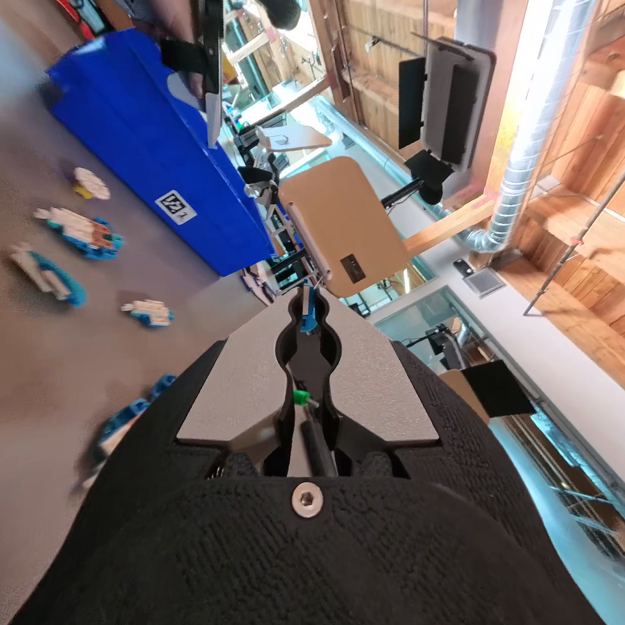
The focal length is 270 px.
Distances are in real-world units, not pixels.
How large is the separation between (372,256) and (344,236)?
3.41 inches

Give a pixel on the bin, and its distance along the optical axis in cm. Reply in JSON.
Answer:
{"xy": [146, 133], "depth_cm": 28.0}

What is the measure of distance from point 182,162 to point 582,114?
3.545 meters

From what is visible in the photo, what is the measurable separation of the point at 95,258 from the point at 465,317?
449.4cm

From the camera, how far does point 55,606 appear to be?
40 mm

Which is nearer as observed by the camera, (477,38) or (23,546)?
(23,546)

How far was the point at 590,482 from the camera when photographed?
3.126m

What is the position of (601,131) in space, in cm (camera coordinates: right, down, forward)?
(241.9, -152.2, 228.6)

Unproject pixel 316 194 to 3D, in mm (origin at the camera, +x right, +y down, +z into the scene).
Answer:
(10, -300, 685)

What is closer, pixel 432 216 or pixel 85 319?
pixel 85 319

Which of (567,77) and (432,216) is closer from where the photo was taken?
(567,77)

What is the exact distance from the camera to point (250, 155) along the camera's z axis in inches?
99.33

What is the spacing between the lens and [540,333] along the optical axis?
3426 millimetres

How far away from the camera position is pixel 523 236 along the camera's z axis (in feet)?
12.018

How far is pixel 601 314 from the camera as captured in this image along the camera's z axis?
10.405 ft

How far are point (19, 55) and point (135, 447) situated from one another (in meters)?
0.417

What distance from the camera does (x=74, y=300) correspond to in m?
0.162

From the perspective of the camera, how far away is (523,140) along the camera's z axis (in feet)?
6.689
